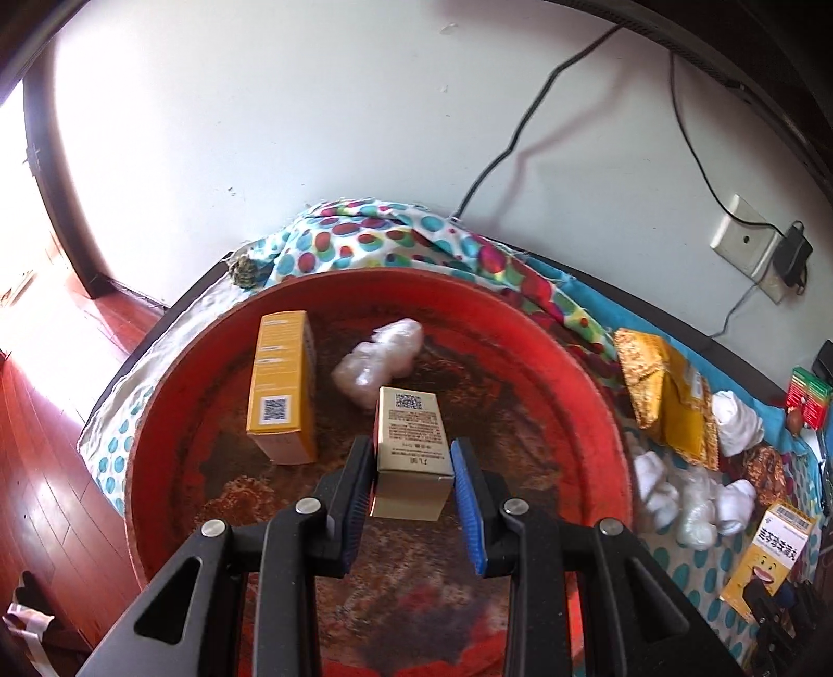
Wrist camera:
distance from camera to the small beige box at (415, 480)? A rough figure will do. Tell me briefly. It's about 11 cm away.
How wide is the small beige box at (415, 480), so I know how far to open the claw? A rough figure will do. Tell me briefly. Somewhere near 3 cm.
